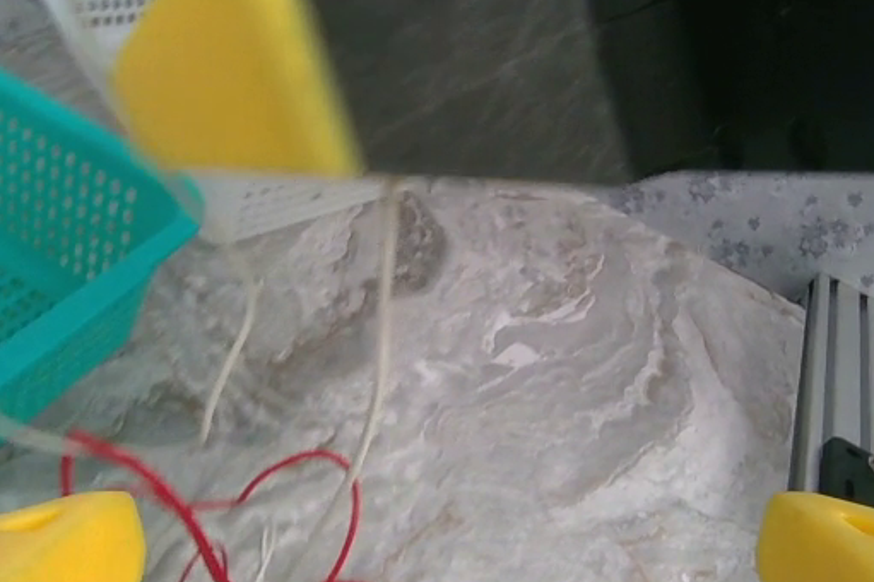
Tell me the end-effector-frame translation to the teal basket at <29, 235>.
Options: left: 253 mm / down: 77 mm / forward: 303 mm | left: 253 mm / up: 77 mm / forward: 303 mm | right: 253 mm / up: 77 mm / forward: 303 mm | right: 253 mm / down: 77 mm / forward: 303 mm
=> left: 253 mm / down: 77 mm / forward: 303 mm
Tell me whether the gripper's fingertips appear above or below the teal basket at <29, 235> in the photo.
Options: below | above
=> below
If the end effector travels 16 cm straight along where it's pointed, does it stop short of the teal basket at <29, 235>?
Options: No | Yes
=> Yes
